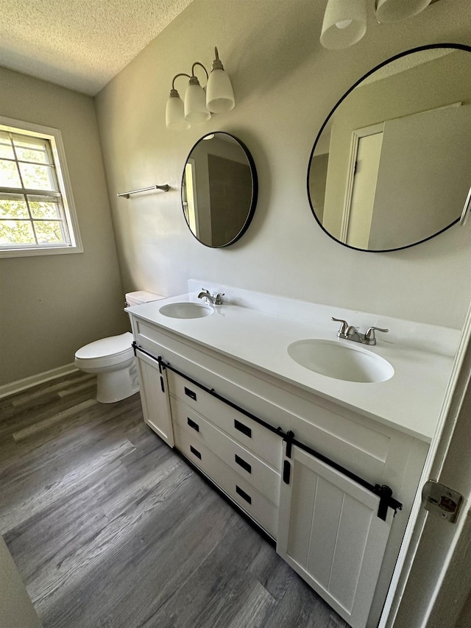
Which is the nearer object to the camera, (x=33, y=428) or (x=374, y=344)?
(x=374, y=344)

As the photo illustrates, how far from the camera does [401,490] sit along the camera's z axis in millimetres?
644

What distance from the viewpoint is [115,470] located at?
147 cm

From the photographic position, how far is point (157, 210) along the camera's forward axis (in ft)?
6.49

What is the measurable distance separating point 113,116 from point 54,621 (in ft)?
10.1

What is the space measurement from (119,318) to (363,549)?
2.81 meters

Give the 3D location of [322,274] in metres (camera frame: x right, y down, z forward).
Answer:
(0.43, -0.19, 1.20)

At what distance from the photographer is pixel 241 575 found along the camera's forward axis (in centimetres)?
101

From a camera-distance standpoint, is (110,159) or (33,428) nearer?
(33,428)

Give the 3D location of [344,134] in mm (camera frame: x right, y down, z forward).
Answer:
(448, -737, 1003)

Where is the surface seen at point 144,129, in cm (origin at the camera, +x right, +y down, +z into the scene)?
(-69, -140, 186)

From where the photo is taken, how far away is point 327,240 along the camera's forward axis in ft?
3.77

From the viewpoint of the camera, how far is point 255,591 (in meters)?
0.96

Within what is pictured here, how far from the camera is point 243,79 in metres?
1.25

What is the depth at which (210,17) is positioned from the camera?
128 centimetres

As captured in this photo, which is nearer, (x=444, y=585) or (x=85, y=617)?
(x=444, y=585)

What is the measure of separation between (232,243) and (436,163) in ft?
3.20

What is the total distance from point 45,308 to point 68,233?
0.75m

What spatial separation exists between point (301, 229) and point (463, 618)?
1.24 m

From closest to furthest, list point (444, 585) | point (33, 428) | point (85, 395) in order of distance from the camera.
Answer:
1. point (444, 585)
2. point (33, 428)
3. point (85, 395)

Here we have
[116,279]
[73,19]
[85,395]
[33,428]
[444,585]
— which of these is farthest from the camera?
[116,279]

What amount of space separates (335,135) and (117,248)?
7.69 ft

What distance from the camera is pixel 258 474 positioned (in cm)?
102
